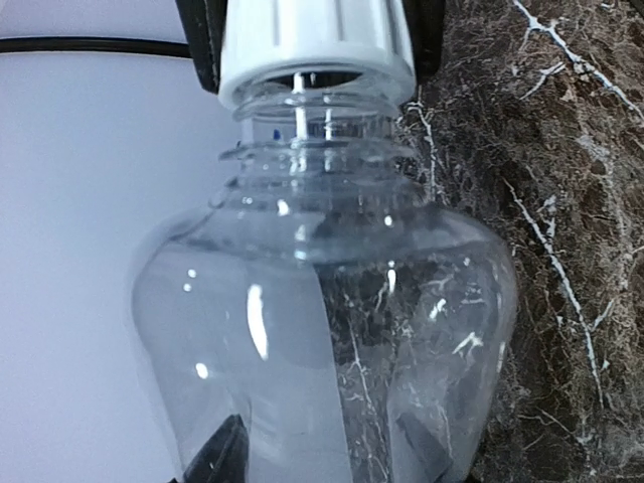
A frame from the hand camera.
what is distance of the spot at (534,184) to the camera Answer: 32cm.
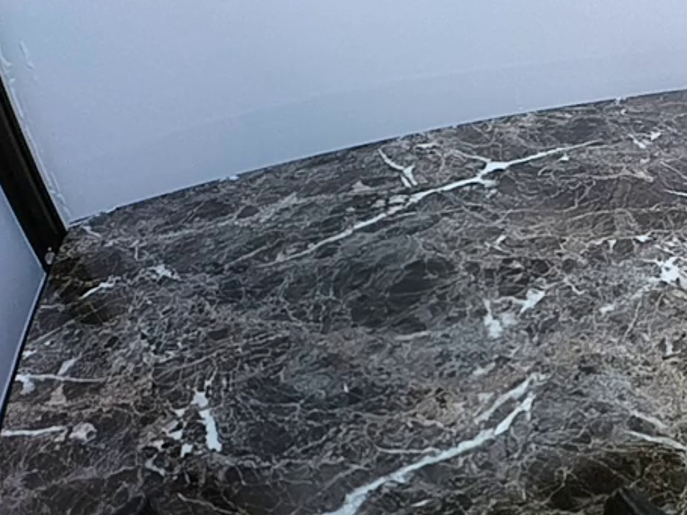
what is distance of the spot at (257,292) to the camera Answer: 30cm.
